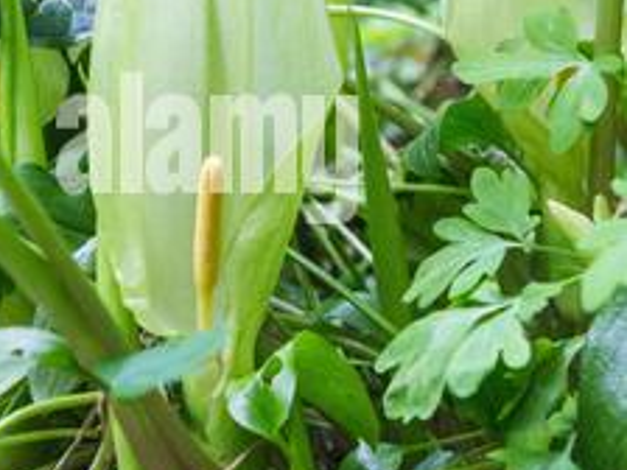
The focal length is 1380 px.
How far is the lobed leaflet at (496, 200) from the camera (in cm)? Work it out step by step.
Edge pixels: (514, 167), (515, 242)
Physical size ≈ 2.2 cm
Size in the image = √((515 - 514)² + (242 - 167)²) = 75 px
Depth = focal length · physical size / size in the image = 1380 · 2.2 / 75 = 40.5 cm
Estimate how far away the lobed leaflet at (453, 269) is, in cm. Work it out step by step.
Edge pixels: (464, 218), (419, 310)
Physical size ≈ 3.0 cm
Size in the image = √((464 - 419)² + (310 - 218)²) = 102 px
Depth = focal length · physical size / size in the image = 1380 · 3.0 / 102 = 40.6 cm
